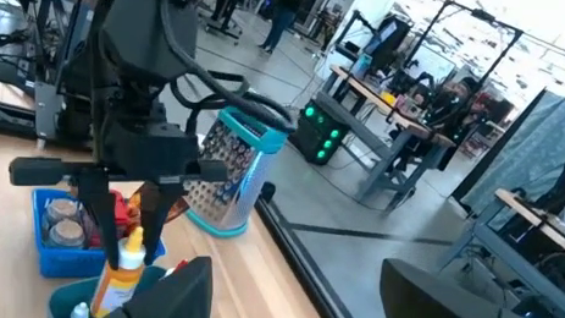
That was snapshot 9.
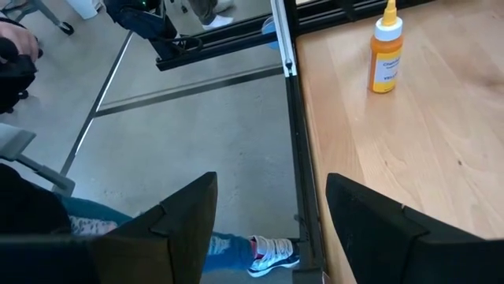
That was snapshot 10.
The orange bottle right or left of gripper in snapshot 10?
Right

